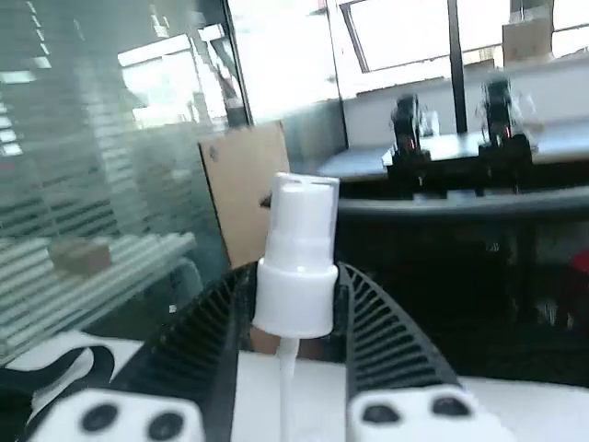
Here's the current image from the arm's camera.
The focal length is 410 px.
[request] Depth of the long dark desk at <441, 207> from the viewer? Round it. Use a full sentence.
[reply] The depth at the long dark desk at <441, 207> is 0.5 m.
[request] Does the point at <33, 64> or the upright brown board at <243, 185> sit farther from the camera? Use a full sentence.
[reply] Checking the point at <33, 64> against the upright brown board at <243, 185>, the farther from the camera turns out to be the upright brown board at <243, 185>.
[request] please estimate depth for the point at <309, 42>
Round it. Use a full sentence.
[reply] Along the camera's viewing axis, the point at <309, 42> is 2.0 m out.
